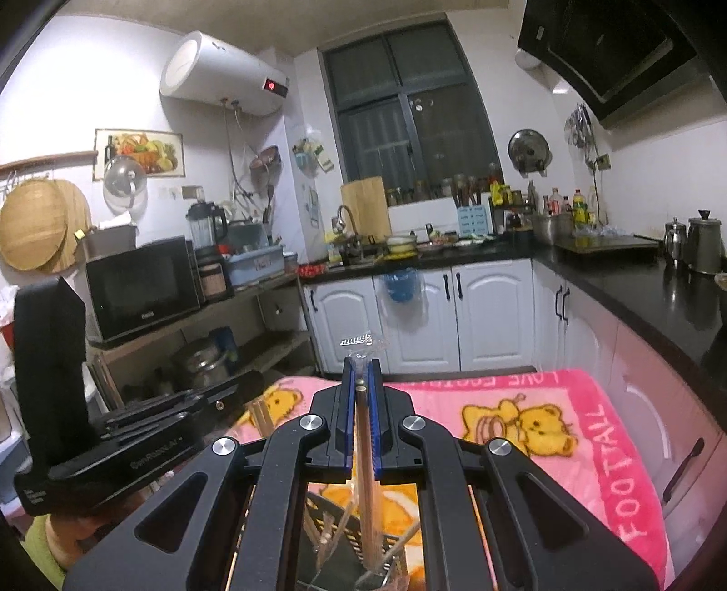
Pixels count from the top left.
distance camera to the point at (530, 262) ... 1.14 m
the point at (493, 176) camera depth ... 1.56 m
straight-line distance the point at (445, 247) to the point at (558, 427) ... 1.27 m
